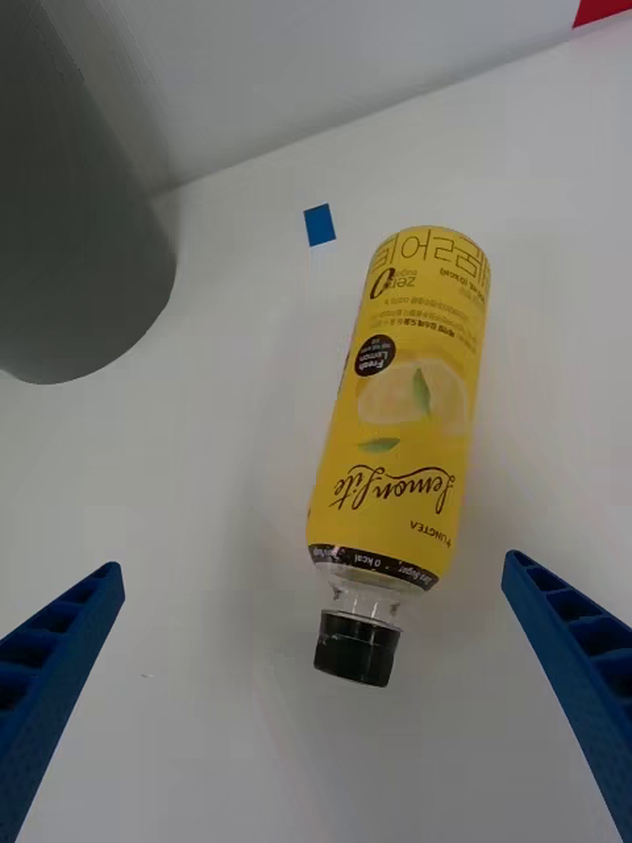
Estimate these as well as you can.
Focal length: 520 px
Question: Width across the bottle, please. Reply in plain English.
Answer: The true width of the bottle is 6.0 cm.

Question: Longest side of the bottle — how long? Reply in plain English.
Answer: The object referred to as the bottle is roughly 20.4 cm long.

Question: Quick one: depth of the bottle? Reply in plain English.
Answer: The bottle sits 20.8 cm from the camera.

